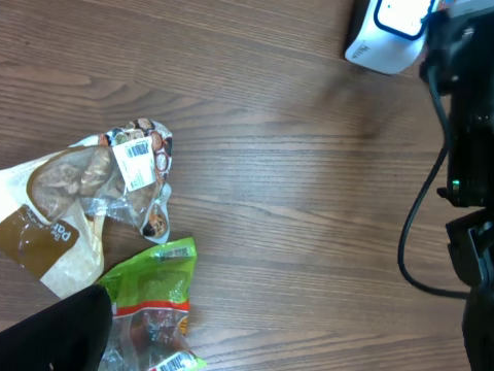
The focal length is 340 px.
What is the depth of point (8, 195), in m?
0.338
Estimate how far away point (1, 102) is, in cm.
36.5
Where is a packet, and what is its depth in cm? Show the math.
Position in the image: (35, 206)
Edges: (54, 154), (98, 276)
Size in pixels = √((98 − 54)² + (276 − 154)²) = 130 px
Physical size ≈ 13.5 cm
Depth = focal length × physical size ÷ size in pixels = 340 × 13.5 ÷ 130 = 35.3 cm
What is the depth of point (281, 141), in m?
0.447
